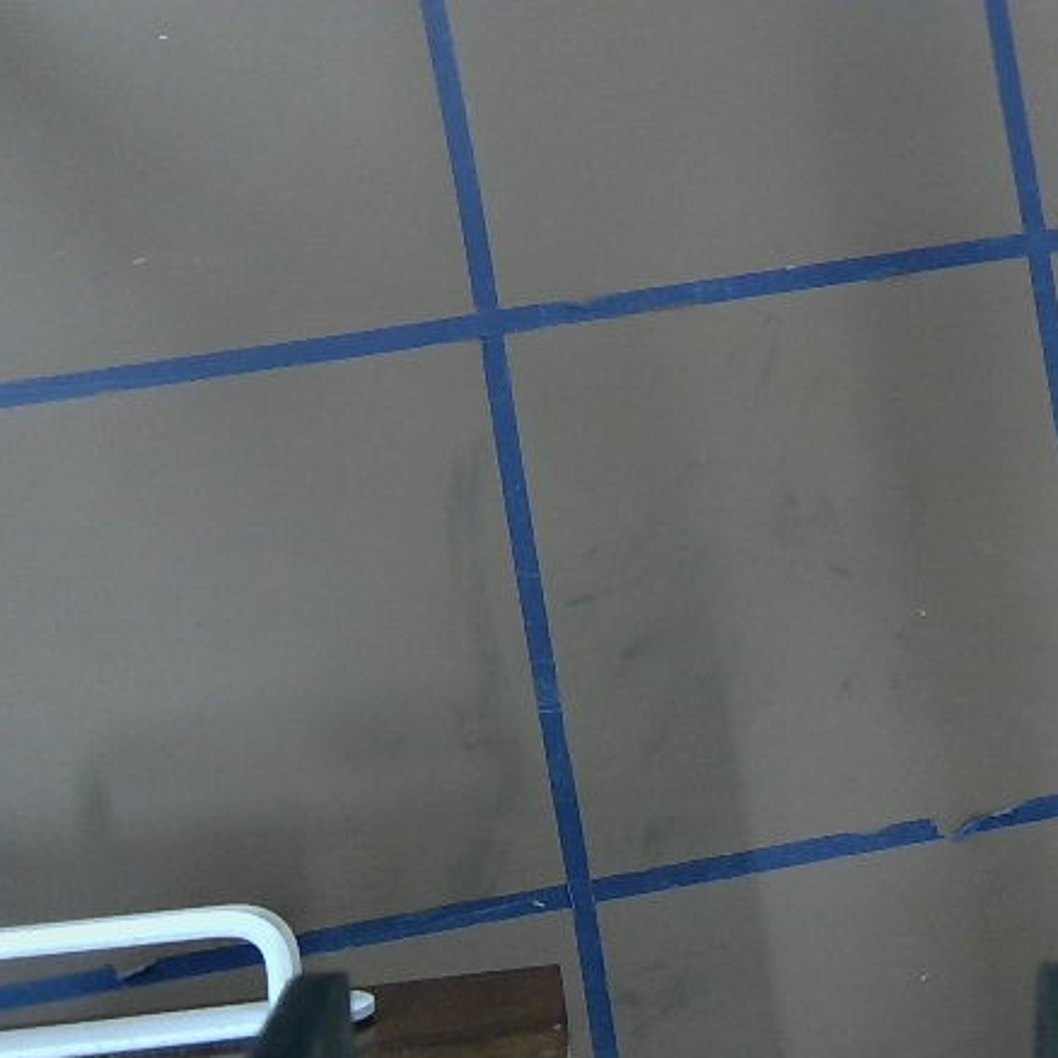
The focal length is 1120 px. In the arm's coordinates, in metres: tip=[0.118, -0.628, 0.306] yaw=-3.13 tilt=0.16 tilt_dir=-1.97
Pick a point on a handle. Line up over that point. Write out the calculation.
Handle: pixel (105, 1037)
Going straight down, the gripper lands at: (587, 759)
Error right in the picture: about -0.141 m
Error up in the picture: about -0.056 m
Picture right, in the arm's axes = (cos(yaw), sin(yaw)) = (cos(-3.13), sin(-3.13)) = (-1.000, -0.012)
Picture up, in the arm's axes = (-sin(yaw), cos(yaw)) = (0.012, -1.000)
Move = error right * picture right + error up * picture up = -0.141 * (-1.000, -0.012) + (-0.056) * (0.012, -1.000) = (0.140, 0.058) m
New position = tip + move = (0.118, -0.628) + (0.140, 0.058) = (0.258, -0.570) m
Length of the move = sqrt(0.140^2 + 0.058^2) = 0.152 m
Already lined up (within 0.02 m)? 0.152 >= 0.02, so no
